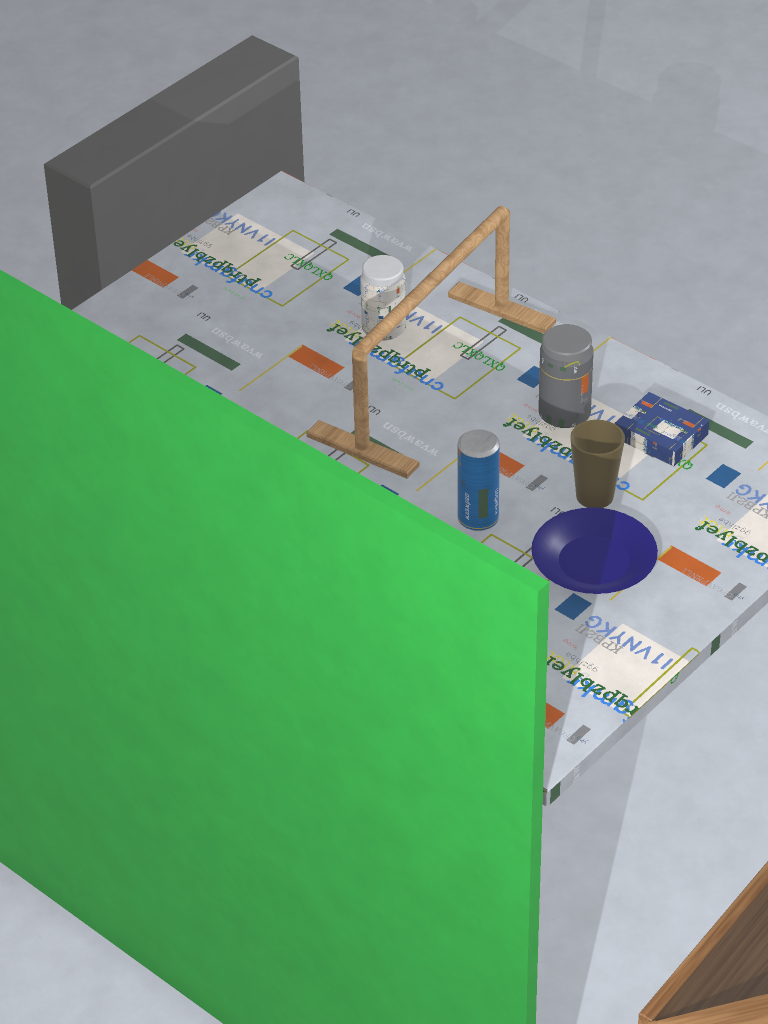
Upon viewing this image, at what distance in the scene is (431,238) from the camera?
5.42m

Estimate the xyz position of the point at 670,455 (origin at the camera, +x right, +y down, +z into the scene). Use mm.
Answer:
(376, -74, 3579)

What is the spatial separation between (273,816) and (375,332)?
64.7 centimetres

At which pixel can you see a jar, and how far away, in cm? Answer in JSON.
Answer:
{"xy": [565, 376], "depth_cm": 358.1}

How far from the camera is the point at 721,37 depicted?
594.2 cm

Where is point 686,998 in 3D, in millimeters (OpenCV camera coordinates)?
(278, 447, 2501)

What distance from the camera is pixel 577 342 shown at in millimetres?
3577

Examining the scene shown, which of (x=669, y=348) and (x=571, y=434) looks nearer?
(x=571, y=434)

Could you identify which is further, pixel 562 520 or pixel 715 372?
pixel 715 372

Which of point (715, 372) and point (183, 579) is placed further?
point (715, 372)

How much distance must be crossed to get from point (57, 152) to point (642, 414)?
236.6cm

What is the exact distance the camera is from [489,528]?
11.484ft

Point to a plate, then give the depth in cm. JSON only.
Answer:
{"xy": [594, 550], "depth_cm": 346.7}

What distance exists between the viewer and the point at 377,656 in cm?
318.6

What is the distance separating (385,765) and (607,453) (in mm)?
498

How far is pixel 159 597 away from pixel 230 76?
4.946 feet

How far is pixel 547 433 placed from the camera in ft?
11.95

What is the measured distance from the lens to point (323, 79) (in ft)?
19.19

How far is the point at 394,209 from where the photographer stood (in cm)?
549.8
